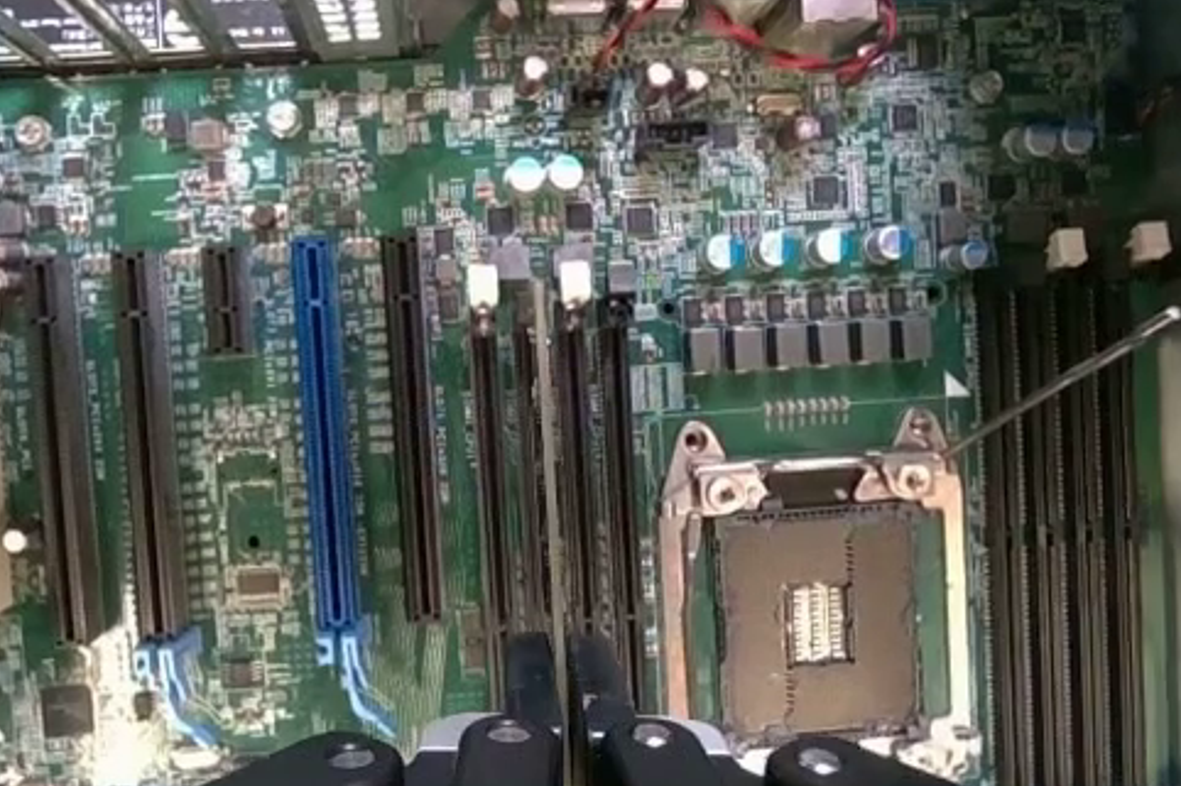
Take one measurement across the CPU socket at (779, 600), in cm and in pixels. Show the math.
Actual size ≈ 7.8 cm
Endpoints: (661, 607), (967, 590)
Size in the image = √((967 − 661)² + (607 − 590)²) = 306 px
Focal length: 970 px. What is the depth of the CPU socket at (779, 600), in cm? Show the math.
Distance = focal length × actual size / size in the image = 970 × 7.8 / 306 = 24.7 cm
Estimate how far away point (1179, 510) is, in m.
0.24
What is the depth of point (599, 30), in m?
0.23
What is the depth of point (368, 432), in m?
0.23
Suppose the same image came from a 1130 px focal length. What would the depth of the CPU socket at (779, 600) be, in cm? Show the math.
Distance = focal length × actual size / size in the image = 1130 × 7.8 / 306 = 28.8 cm
